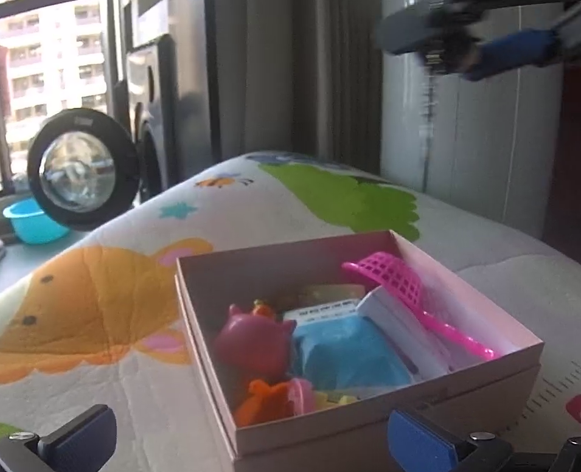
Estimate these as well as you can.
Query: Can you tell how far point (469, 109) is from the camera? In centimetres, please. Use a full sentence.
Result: The camera is separated from point (469, 109) by 64.0 centimetres.
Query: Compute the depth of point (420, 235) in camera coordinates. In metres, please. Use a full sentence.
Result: In camera coordinates, point (420, 235) has a depth of 0.514 metres.
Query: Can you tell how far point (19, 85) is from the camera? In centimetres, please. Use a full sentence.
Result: In camera coordinates, point (19, 85) has a depth of 201.6 centimetres.
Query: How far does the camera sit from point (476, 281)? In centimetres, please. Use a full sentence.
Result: Seen from the camera, point (476, 281) lies at a depth of 44.3 centimetres.
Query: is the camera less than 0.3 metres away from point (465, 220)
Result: No
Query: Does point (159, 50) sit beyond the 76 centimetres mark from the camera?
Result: Yes
